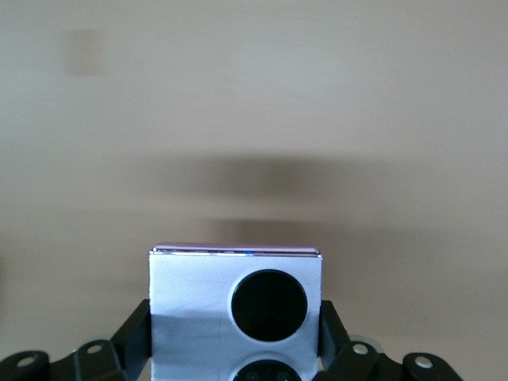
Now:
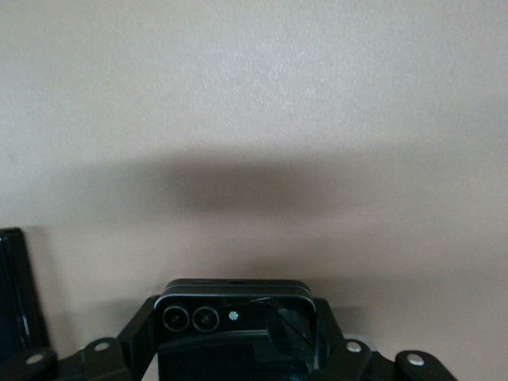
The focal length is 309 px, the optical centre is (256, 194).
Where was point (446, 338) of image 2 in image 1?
[54, 303]
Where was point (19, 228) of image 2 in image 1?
out of view
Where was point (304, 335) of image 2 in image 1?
moved
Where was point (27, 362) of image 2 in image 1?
on the gripper
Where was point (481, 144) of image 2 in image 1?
[63, 198]
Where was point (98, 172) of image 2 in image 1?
out of view
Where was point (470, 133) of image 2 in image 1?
[57, 191]
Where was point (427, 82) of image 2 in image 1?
[31, 159]
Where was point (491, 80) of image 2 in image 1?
[65, 165]
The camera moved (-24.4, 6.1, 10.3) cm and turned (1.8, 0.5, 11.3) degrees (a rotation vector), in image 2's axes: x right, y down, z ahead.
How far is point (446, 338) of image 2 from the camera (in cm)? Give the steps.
Match in image 1: (54, 303)
Lens distortion: small
Corrected for the turn = (54, 303) rotated by (-1.8, -0.5, -11.3) degrees = (74, 353)
Shift in x = 74 − 446 = -372 px
Pixels from centre = 74 − 256 = -182 px
Depth = (focal length × move right − pixels from centre × move ahead) ÷ shift = (309 × (-24.4) − (-182) × 10.3) ÷ (-372) = (-7539.6 − (-1874.6)) ÷ (-372) = -5665 ÷ (-372) = 15.2 cm
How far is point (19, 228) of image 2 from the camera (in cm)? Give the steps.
Match in image 1: out of view, so can't triangulate
Depth ≈ 14.2 cm
